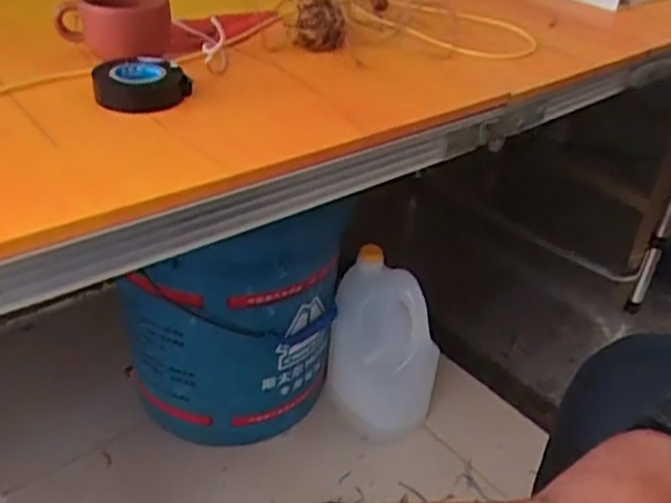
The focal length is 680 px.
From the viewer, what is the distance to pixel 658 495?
0.739ft

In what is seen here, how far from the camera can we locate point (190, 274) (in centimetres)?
69.1

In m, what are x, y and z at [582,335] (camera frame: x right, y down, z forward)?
(0.378, 0.129, 1.038)

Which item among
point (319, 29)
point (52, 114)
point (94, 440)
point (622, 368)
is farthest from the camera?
point (94, 440)

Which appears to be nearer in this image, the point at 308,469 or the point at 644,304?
the point at 308,469

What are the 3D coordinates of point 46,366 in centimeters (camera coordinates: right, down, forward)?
(-36.1, 14.4, 84.4)

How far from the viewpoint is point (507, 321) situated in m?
1.111

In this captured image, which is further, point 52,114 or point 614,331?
point 614,331

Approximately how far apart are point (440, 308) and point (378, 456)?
286 mm

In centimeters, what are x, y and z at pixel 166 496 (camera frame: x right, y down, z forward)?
(-20.2, 29.4, 81.0)

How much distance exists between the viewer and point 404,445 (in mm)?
874

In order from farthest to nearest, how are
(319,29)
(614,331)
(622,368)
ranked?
(614,331), (319,29), (622,368)

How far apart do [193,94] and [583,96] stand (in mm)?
314

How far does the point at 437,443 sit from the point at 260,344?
284 mm

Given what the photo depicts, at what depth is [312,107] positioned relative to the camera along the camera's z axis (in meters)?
0.465

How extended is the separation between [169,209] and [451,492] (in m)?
0.636

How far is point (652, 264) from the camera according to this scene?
106.9cm

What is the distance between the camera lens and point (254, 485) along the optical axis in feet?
2.716

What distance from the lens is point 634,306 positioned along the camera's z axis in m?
1.104

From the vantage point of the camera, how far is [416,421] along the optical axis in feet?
2.891

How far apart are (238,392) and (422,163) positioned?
444 millimetres

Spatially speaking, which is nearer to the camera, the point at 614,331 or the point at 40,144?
the point at 40,144

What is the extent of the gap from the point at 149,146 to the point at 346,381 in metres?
0.503
